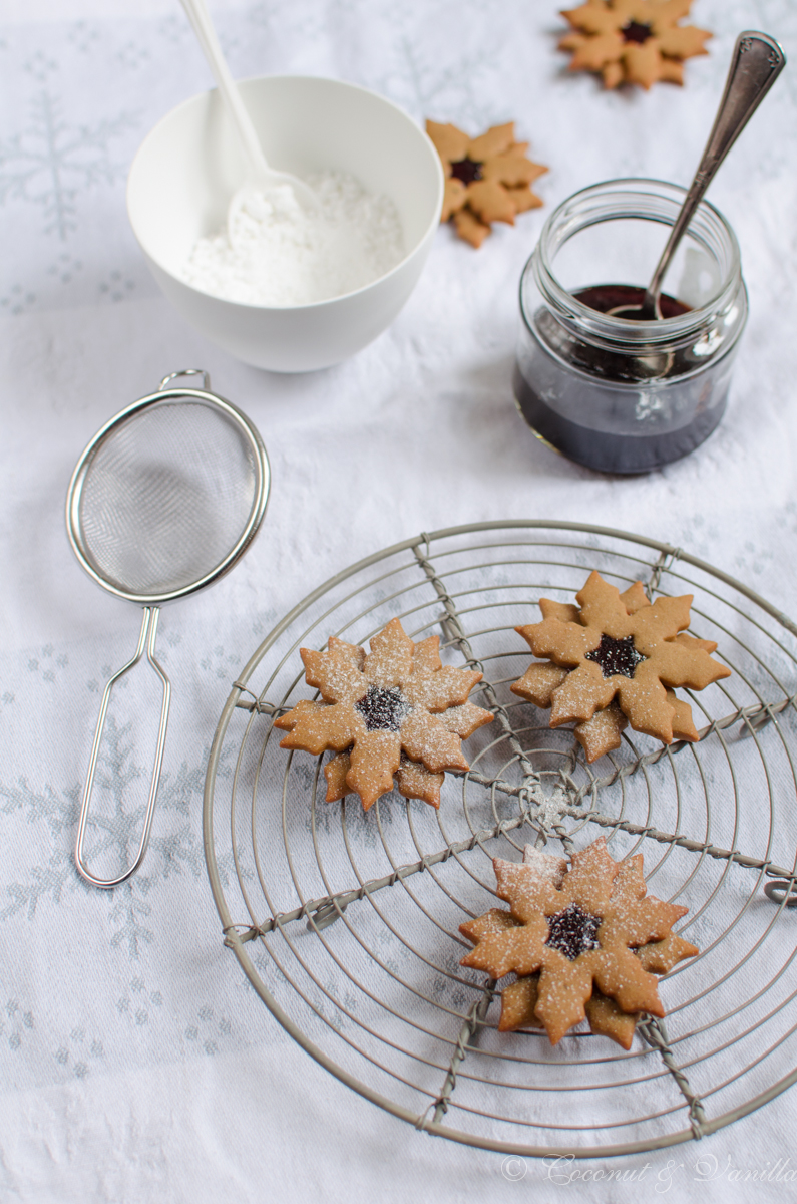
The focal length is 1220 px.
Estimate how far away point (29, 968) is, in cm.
37.8
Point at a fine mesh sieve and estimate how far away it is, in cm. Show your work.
Location: (163, 528)
Opposite edges: (95, 885), (192, 368)
Size in pixels = √((192 − 95)² + (885 − 368)²) = 526 px
True size ≈ 18.7 cm
Distance from the camera = focal length × true size ÷ size in pixels = 1220 × 18.7 ÷ 526 = 43.4 cm
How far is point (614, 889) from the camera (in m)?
0.36
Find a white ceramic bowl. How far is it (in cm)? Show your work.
Location: (299, 145)
Opposite edges: (132, 223), (441, 192)
Size in pixels = √((441 − 132)² + (223 − 192)²) = 311 px
True size ≈ 11.3 cm
Distance from the camera = focal length × true size ÷ size in pixels = 1220 × 11.3 ÷ 311 = 44.3 cm
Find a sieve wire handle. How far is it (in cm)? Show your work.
Location: (159, 753)
Opposite edges: (101, 885), (154, 608)
Size in pixels = √((154 − 101)² + (885 − 608)²) = 282 px
True size ≈ 9.6 cm
Distance from the camera = focal length × true size ÷ size in pixels = 1220 × 9.6 ÷ 282 = 41.5 cm
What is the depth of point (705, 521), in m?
0.44
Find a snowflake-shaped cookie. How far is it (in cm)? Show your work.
Location: (575, 943)
Opposite edges: (465, 923), (694, 955)
Size in pixels = √((694 − 465)² + (955 − 923)²) = 231 px
True size ≈ 6.6 cm
Distance from the camera = focal length × true size ÷ size in pixels = 1220 × 6.6 ÷ 231 = 34.9 cm
